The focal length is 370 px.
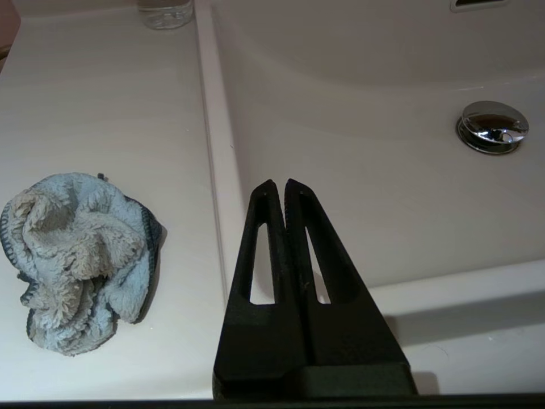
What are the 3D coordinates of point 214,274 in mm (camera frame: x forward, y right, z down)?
(257, -41, 49)

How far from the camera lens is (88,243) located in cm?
20.8

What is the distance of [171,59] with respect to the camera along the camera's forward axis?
1.393ft

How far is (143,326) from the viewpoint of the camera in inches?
9.14

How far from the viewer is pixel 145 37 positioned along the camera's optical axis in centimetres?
45.4

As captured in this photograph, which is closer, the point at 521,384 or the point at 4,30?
the point at 521,384

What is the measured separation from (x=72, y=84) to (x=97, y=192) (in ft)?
0.663

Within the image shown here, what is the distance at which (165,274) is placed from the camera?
257mm

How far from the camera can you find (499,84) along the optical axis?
1.465ft

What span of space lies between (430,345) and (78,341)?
21.1cm

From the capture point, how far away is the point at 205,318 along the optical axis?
23.7cm

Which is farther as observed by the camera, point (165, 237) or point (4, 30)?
point (4, 30)

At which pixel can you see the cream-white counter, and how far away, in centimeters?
(83, 102), 37.5 centimeters

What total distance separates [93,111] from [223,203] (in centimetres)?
23.0

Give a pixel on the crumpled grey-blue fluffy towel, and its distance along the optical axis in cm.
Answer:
(78,262), 20.1 cm

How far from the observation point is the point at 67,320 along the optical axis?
20.2cm

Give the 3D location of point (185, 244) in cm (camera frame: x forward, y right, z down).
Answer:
(27.2, -6.5, 3.0)

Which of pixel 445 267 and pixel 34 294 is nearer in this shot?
pixel 34 294

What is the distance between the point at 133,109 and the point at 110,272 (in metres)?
0.208
